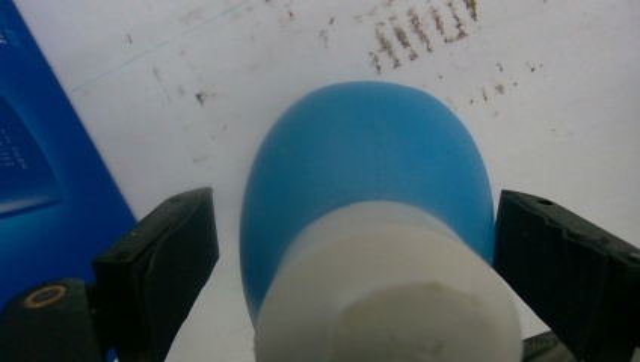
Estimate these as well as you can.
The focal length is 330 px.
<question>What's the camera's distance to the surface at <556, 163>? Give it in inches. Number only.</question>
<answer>8.7</answer>
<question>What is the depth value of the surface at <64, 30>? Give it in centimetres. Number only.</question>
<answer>21.2</answer>
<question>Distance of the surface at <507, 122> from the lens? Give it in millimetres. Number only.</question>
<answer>215</answer>
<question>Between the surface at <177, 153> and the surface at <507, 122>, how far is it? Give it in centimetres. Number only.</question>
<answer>22.4</answer>
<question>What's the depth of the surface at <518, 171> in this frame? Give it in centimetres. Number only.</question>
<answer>22.2</answer>
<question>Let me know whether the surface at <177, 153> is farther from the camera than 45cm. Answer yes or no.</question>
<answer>no</answer>
